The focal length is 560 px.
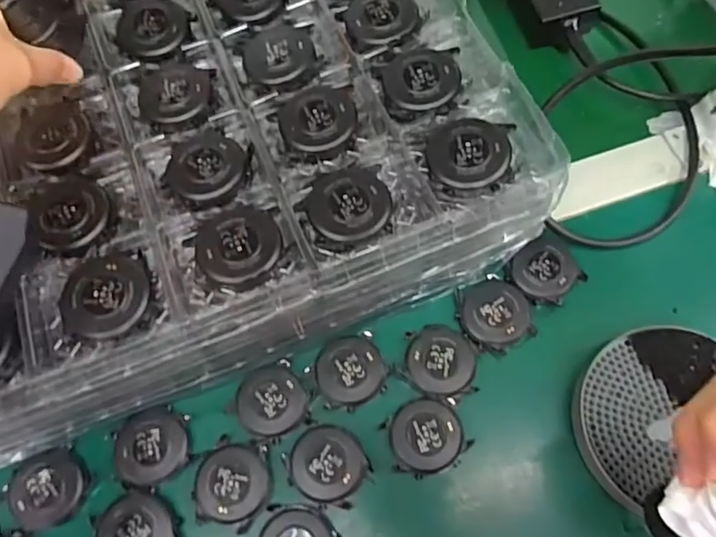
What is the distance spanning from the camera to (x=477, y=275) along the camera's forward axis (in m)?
0.382

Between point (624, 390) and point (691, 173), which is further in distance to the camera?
point (691, 173)

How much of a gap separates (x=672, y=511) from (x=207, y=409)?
261 millimetres

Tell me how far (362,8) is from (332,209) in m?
0.143

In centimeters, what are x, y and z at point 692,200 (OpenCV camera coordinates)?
(25.7, -5.2, 43.3)

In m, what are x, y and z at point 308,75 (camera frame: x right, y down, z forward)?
(-0.030, -0.119, 0.346)

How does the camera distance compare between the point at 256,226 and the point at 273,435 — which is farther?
the point at 273,435

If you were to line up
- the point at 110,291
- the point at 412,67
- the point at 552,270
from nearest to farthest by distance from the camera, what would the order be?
the point at 110,291
the point at 412,67
the point at 552,270

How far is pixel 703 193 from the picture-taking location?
0.426 m

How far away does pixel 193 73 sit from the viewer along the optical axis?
346 millimetres

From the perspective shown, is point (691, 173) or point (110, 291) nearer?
point (110, 291)

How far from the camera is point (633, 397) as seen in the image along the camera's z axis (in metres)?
0.346

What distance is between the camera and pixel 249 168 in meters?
0.321

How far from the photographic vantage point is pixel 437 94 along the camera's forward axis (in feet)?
1.067

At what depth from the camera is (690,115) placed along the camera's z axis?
1.399 feet

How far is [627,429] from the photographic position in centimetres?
33.8

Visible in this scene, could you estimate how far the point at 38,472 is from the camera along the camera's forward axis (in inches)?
13.30

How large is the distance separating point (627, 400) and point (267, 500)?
22.8 cm

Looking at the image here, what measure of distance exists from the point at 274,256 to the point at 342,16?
0.170 meters

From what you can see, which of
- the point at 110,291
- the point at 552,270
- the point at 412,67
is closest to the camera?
the point at 110,291

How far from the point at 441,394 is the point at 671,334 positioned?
14.8 cm

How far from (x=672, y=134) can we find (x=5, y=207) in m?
0.437

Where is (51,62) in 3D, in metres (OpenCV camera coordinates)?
(-0.168, -0.113, 0.309)
